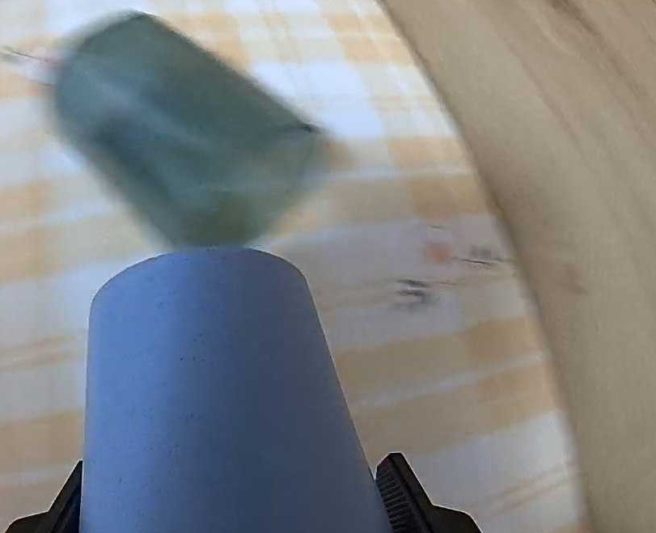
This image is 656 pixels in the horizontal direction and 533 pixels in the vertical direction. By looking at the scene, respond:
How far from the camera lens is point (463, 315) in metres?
0.206

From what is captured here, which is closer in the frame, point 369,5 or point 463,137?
point 463,137

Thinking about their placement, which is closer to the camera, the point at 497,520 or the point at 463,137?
the point at 497,520

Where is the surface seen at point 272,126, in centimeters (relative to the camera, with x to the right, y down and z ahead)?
(-1.4, -4.0, 13.7)

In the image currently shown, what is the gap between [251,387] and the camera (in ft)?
0.261

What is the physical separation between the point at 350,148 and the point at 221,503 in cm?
18.4

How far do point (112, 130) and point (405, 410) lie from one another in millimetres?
141

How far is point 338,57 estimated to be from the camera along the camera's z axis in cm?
25.4

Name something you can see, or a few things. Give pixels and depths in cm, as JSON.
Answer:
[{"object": "blue cup", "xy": [238, 523], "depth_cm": 6.7}]

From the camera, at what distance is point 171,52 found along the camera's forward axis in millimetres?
145

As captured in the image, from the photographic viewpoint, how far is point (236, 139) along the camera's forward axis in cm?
13.4

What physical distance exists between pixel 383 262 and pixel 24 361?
0.143 meters

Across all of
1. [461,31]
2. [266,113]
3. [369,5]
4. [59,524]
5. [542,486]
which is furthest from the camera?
[369,5]

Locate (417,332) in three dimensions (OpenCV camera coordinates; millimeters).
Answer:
(36, 25, 197)

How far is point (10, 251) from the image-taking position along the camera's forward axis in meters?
0.164

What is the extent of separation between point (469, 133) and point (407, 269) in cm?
9.7

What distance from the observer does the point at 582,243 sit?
0.650ft

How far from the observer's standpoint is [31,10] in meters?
0.220
